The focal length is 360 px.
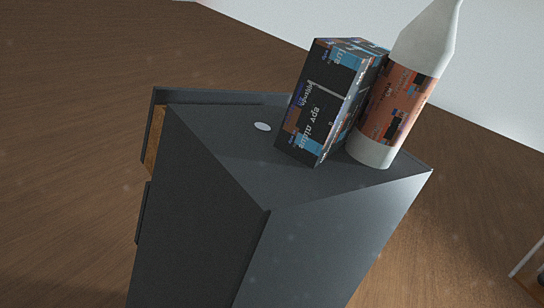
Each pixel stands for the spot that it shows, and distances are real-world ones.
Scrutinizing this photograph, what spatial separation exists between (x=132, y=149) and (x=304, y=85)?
4.301 feet

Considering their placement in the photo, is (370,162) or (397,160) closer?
(370,162)

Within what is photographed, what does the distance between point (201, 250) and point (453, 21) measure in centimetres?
43.3

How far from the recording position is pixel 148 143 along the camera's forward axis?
616mm

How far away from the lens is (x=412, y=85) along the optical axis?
0.478 m

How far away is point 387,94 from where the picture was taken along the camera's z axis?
49.6 centimetres

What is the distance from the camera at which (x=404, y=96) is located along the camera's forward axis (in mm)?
486

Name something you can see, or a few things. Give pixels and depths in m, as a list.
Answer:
- coin (262, 126): 0.529 m
- box (329, 97): 0.432 m

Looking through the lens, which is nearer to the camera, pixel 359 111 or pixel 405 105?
pixel 405 105

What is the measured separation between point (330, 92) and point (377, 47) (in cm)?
16.6

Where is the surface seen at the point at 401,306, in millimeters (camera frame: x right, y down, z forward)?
(468, 549, 1291)

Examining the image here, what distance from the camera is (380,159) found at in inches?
20.95

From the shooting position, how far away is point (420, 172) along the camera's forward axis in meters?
0.583

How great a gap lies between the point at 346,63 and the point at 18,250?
3.420 ft

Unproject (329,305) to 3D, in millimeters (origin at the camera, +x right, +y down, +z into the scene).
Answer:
(111, 293, 692)

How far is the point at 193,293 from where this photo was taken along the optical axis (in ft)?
1.582

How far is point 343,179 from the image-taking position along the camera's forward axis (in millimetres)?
475
